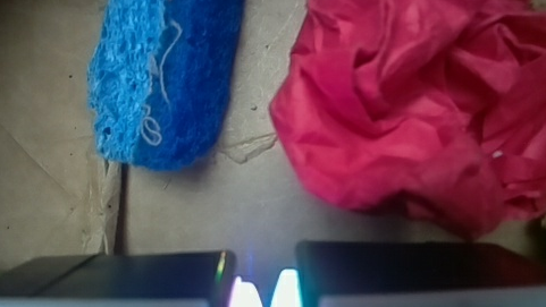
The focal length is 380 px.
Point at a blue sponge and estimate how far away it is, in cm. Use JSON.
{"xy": [160, 68], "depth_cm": 7.4}
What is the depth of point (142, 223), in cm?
9.8
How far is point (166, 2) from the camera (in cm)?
7.4
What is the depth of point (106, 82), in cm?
7.8
